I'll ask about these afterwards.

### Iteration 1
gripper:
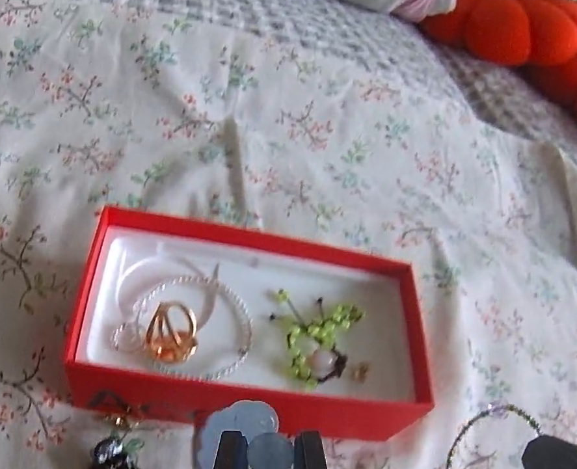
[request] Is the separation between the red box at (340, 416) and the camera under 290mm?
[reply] yes

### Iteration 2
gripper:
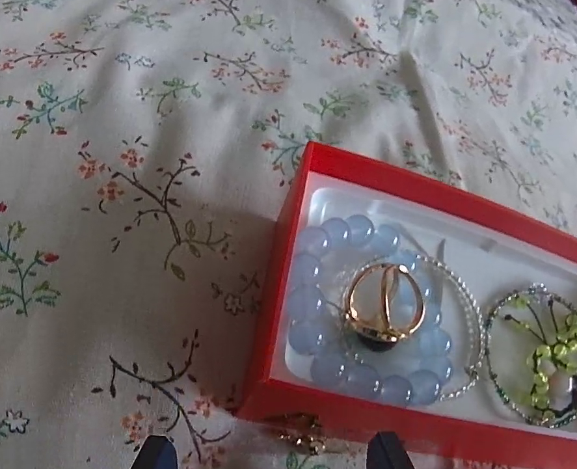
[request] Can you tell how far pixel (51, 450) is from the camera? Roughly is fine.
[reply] 135mm
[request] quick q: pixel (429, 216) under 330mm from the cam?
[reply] yes
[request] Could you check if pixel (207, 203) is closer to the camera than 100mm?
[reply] no
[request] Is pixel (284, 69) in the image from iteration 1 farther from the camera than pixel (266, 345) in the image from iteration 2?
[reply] yes

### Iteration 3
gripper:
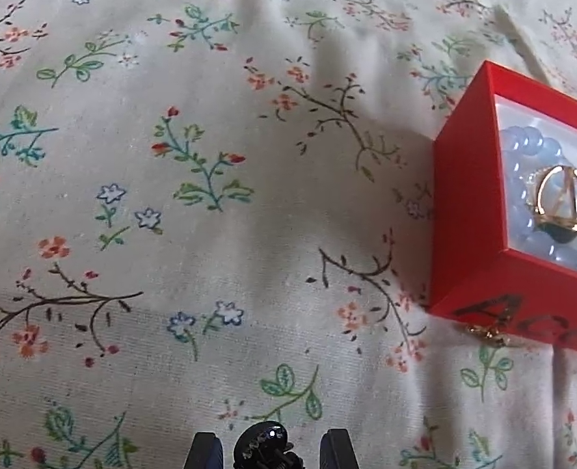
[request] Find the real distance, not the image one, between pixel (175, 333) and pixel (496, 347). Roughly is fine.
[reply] 125mm
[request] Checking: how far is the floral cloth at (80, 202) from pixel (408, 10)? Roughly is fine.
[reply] 254mm
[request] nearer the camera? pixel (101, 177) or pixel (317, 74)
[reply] pixel (101, 177)
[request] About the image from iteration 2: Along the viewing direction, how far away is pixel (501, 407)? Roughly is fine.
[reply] 159mm

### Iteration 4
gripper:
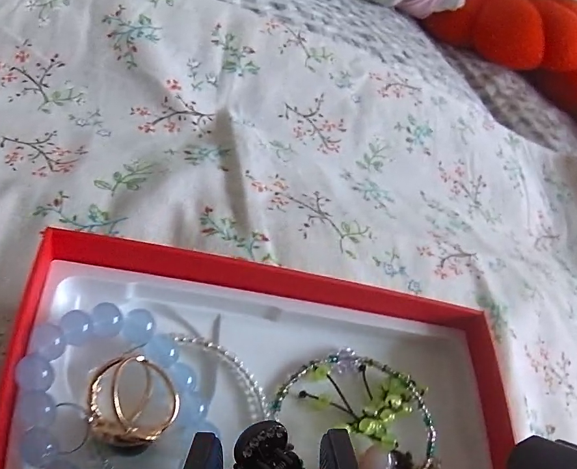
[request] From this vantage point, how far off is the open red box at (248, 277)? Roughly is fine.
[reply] 170mm
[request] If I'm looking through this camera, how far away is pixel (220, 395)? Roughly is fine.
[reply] 154mm
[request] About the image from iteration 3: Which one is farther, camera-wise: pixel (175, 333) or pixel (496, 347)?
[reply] pixel (496, 347)
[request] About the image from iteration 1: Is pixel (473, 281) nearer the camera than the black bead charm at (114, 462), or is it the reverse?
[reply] the black bead charm at (114, 462)
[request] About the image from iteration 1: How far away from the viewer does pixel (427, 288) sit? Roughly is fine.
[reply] 362mm
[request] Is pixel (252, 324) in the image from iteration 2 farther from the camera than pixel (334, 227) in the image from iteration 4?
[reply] no
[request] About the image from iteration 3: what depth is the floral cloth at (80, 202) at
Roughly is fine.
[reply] 161mm
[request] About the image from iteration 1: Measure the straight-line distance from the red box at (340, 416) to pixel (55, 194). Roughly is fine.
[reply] 232mm
